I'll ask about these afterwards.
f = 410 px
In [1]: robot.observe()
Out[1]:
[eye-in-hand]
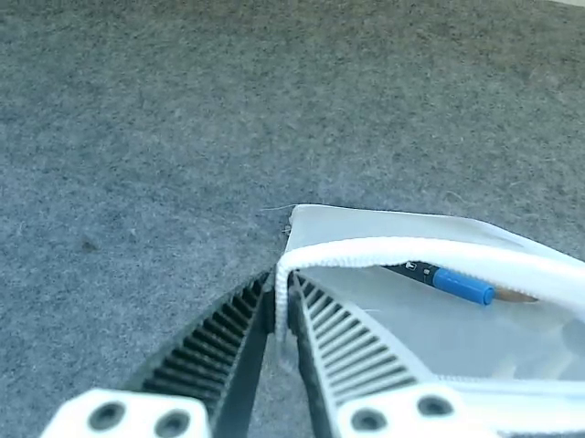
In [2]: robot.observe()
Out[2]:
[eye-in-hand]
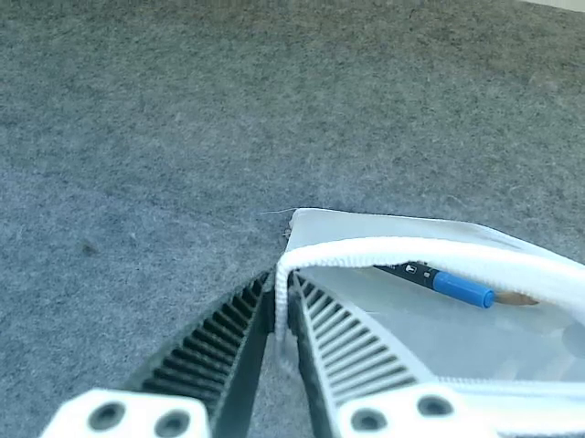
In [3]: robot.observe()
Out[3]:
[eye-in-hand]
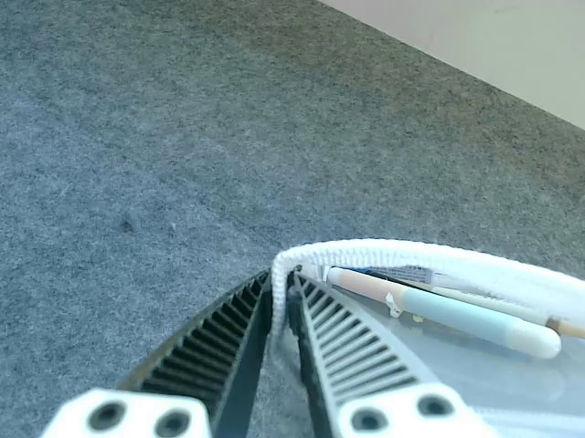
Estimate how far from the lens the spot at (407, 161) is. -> 39.3 centimeters
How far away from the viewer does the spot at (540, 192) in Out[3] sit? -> 39.9 centimeters
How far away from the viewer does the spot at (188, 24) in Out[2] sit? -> 33.0 centimeters
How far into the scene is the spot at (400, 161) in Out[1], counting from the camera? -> 29.9 centimeters
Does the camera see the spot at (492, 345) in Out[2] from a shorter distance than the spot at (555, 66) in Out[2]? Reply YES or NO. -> YES
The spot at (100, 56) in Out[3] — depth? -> 40.4 centimeters
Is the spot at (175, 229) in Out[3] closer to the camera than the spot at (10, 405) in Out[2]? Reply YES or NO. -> NO
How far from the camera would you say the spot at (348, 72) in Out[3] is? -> 45.2 centimeters
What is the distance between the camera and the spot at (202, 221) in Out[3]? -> 32.0 centimeters
